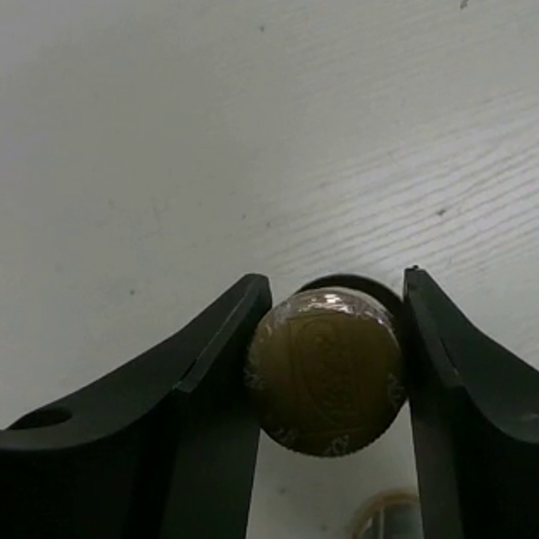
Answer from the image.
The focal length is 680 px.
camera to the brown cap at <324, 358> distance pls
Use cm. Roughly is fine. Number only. 11
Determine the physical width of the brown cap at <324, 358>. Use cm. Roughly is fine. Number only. 3
